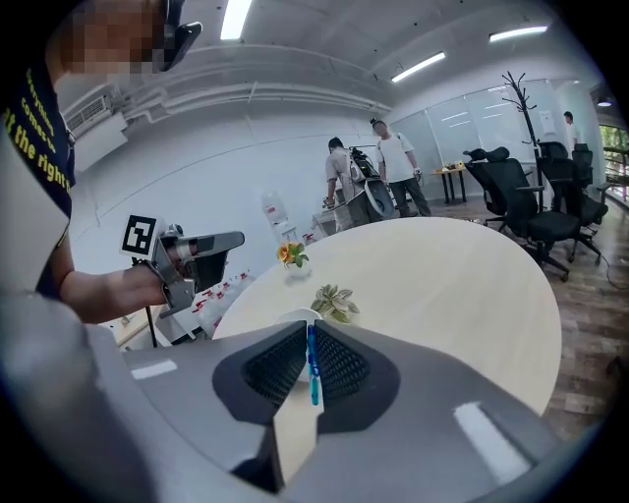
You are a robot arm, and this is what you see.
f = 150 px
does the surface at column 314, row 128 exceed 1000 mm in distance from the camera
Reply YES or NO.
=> YES
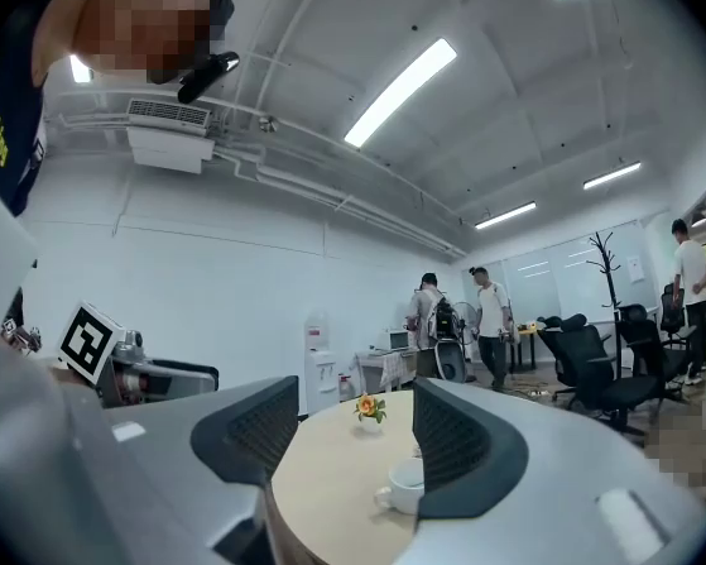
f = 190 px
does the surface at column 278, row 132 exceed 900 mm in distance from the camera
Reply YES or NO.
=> YES
